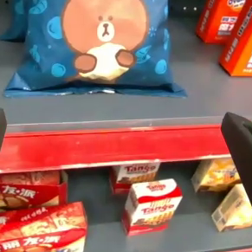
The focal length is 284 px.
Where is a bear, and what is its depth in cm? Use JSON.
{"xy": [89, 32], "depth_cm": 27.5}
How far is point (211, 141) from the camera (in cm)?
31.6
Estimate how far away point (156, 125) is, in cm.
30.1
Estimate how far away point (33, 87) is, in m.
0.31
